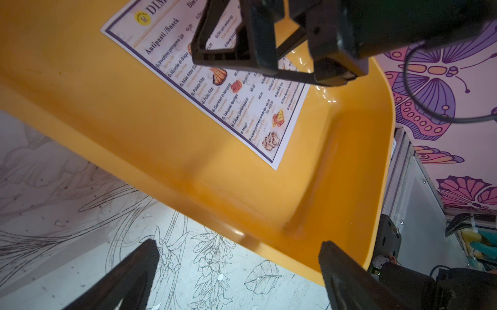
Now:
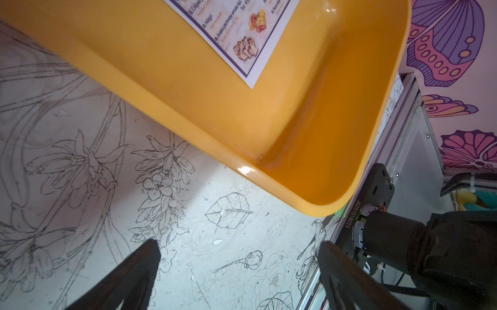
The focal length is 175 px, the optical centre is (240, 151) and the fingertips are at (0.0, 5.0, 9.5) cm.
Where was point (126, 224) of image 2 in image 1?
[186, 300]
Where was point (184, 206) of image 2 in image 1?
[228, 278]
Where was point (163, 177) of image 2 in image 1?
[213, 254]
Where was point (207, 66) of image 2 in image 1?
[244, 161]
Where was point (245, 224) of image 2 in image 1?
[276, 288]
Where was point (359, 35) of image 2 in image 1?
[356, 119]
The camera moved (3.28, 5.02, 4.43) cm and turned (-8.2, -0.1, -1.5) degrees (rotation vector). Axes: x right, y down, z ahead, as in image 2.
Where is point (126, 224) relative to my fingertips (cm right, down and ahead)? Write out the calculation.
In image 1: (186, 300)
Lens distortion: small
Without the rotation = (186, 300) rotated by (8.2, 0.1, 1.5) degrees = (189, 260)
Shift in x = 189 - 126 = 63 px
Pixels from centre = 189 - 240 = -51 px
Depth = (focal length * move right - pixels from centre * move ahead) / shift = (175 * 3.28 - (-51) * 4.43) / 63 = (574 - (-225.93)) / 63 = 799.93 / 63 = 12.7 cm
Right of the camera ≈ -8.3 cm
Down from the camera ≈ 5.0 cm
Offset = (right, down, depth) - fingertips = (-8.3, 5.0, 12.7) - (0.0, 5.0, 9.5) = (-8.3, 0.0, 3.2) cm
Between the fingers? no
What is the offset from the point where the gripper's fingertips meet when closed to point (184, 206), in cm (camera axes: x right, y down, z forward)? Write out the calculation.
In image 1: (228, 278)
Lens distortion: small
Without the rotation = (228, 278) rotated by (8.2, 0.1, 1.5) degrees = (227, 243)
Shift in x = 227 - 184 = 43 px
Pixels from centre = 227 - 240 = -13 px
Depth = (focal length * move right - pixels from centre * move ahead) / shift = (175 * 3.28 - (-13) * 4.43) / 43 = (574 - (-57.59)) / 43 = 631.59 / 43 = 14.7 cm
Right of the camera ≈ -4.7 cm
Down from the camera ≈ 4.3 cm
Offset = (right, down, depth) - fingertips = (-4.7, 4.3, 14.7) - (0.0, 5.0, 9.5) = (-4.7, -0.7, 5.2) cm
Between the fingers? no
